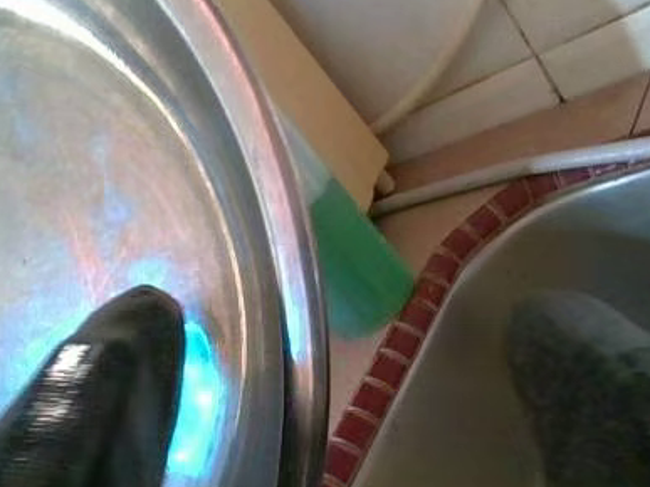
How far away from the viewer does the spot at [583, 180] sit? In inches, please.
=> approx. 14.4 in
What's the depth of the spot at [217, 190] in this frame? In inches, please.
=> approx. 4.4 in
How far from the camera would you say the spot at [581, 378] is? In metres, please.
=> approx. 0.078 m
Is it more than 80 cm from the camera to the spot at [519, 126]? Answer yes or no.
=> no
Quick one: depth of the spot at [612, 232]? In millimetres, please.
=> approx. 364 mm
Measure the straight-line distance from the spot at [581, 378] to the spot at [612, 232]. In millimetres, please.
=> approx. 311 mm
